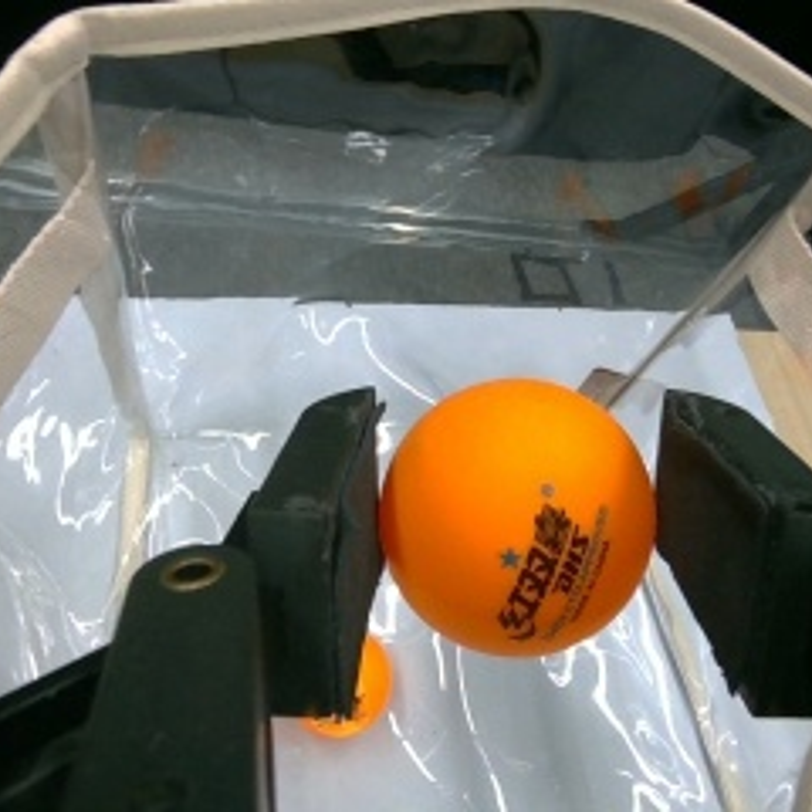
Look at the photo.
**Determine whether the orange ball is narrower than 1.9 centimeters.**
no

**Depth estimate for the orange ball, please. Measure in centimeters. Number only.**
7.6

